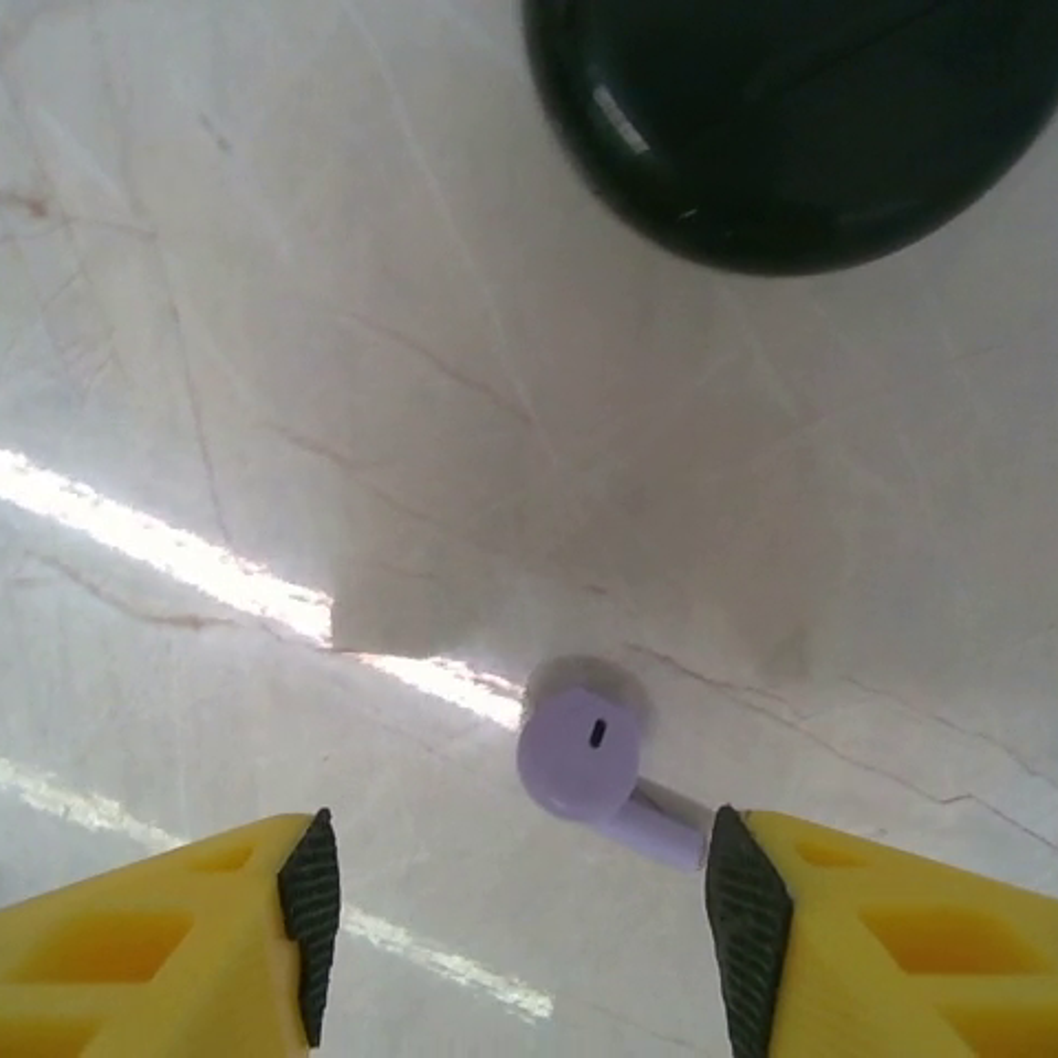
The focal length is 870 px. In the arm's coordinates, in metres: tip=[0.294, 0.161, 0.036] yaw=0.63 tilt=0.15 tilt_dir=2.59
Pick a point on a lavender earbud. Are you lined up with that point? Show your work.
Lavender earbud: at (583, 757)
Spot straight below the gripper: (528, 752)
Offset right in the picture ≈ 0.007 m
Offset up in the picture ≈ 0.000 m
Picture right, in the arm's axes = (cos(yaw), sin(yaw)) = (cos(0.63), sin(0.63)) = (0.808, 0.589)
Picture up, in the arm's axes = (-sin(yaw), cos(yaw)) = (-0.589, 0.808)
Move = offset right * picture right + offset up * picture up = 0.007 * (0.808, 0.589) + 0.000 * (-0.589, 0.808) = (0.006, 0.004) m
New position = tip + move = (0.294, 0.161) + (0.006, 0.004) = (0.300, 0.165) m
Distance to move = sqrt(0.006^2 + 0.004^2) = 0.007 m
Lined up (within 0.02 m)? 0.007 < 0.02, so yes
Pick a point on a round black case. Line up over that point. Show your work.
Round black case: at (810, 111)
Spot straight below the gripper: (528, 752)
Offset right in the picture ≈ 0.024 m
Offset up in the picture ≈ 0.073 m
Picture right, in the arm's axes = (cos(yaw), sin(yaw)) = (cos(0.63), sin(0.63)) = (0.808, 0.589)
Picture up, in the arm's axes = (-sin(yaw), cos(yaw)) = (-0.589, 0.808)
Move = offset right * picture right + offset up * picture up = 0.024 * (0.808, 0.589) + 0.073 * (-0.589, 0.808) = (-0.024, 0.073) m
New position = tip + move = (0.294, 0.161) + (-0.024, 0.073) = (0.270, 0.234) m
Distance to move = sqrt((-0.024)^2 + 0.073^2) = 0.077 m
Lined up before the move (within 0.02 m)? 0.077 >= 0.02, so no
